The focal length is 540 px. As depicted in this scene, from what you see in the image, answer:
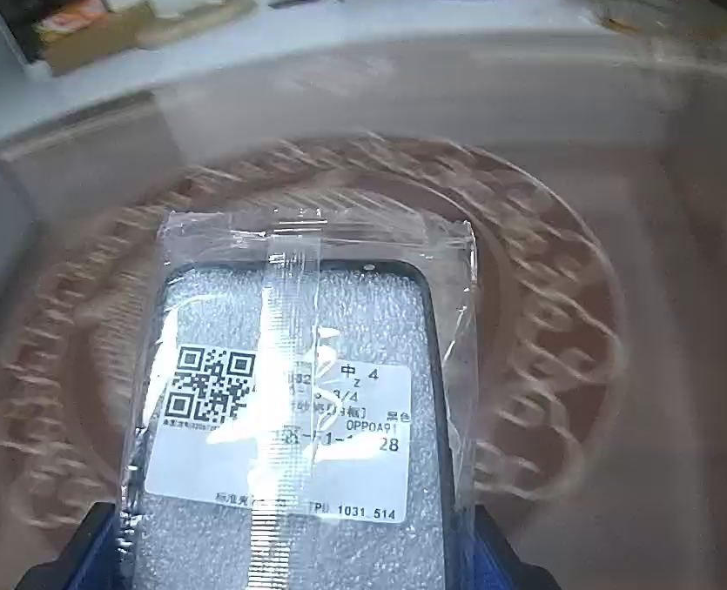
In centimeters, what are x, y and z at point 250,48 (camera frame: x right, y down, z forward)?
(-46.3, -112.3, 219.5)

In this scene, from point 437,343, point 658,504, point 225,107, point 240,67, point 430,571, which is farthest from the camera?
point 240,67

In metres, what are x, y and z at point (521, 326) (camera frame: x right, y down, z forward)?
(0.083, 0.015, 0.271)

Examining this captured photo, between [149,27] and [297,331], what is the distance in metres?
3.328

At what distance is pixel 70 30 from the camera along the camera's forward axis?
281.8cm

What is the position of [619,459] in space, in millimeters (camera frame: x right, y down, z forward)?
(117, 68, 213)

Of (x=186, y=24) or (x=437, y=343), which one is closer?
(x=437, y=343)

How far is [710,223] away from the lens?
298 mm

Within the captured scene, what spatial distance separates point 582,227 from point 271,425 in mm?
265

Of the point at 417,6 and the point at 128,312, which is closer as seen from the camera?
the point at 128,312

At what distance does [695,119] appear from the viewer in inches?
14.88

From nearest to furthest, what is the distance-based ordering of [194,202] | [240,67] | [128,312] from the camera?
[128,312] → [194,202] → [240,67]

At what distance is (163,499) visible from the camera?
0.097 metres

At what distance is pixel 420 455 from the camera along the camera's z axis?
0.359 ft

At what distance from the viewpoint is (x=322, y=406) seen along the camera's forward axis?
113 millimetres

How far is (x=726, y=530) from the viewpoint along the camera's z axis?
17.9cm

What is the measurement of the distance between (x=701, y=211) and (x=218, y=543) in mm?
351

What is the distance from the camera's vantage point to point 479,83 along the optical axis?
0.452m

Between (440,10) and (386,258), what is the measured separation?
236.5 cm

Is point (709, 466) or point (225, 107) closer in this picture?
point (709, 466)

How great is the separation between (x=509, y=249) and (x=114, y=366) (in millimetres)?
249

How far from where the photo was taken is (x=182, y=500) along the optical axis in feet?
0.321

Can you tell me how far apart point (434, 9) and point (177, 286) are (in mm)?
2400
